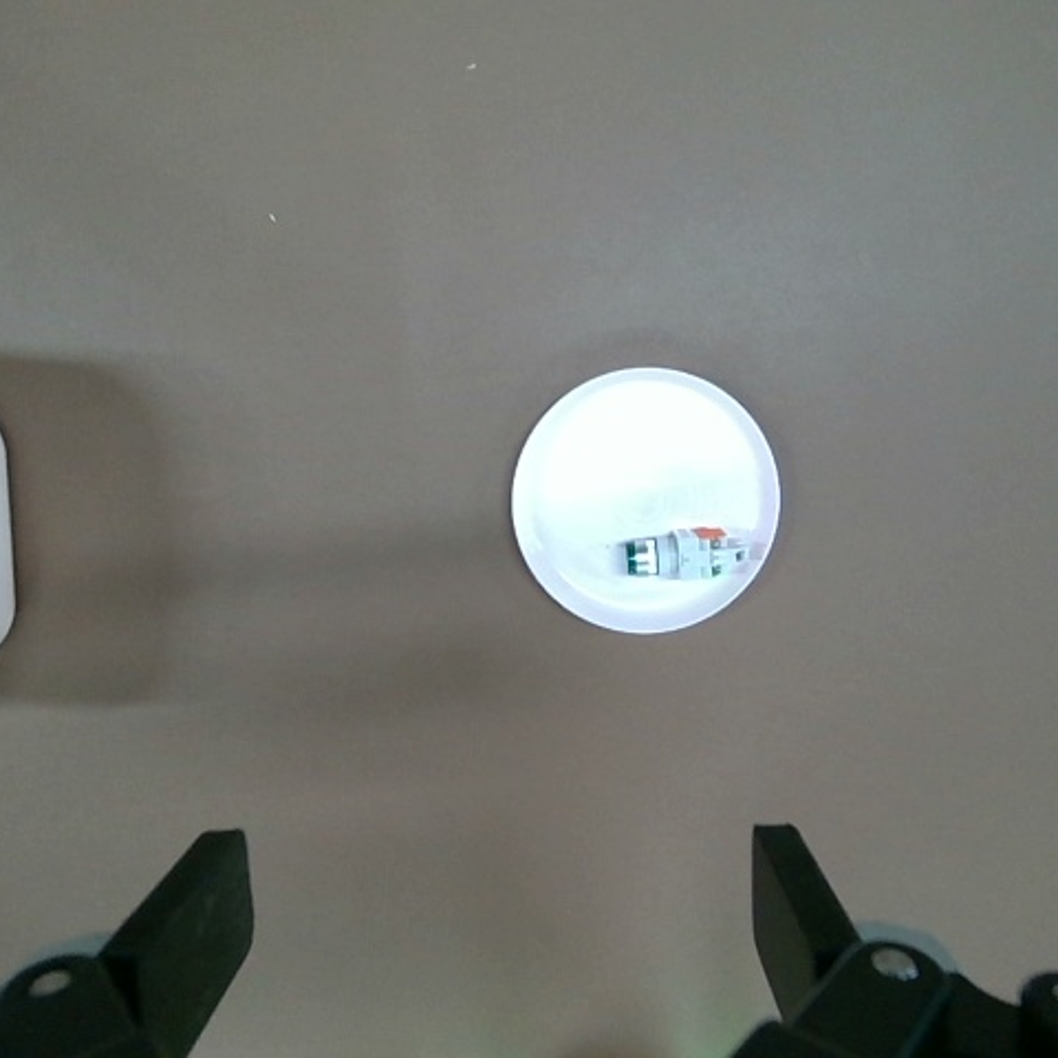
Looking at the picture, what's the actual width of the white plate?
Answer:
185mm
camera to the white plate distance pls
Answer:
597mm
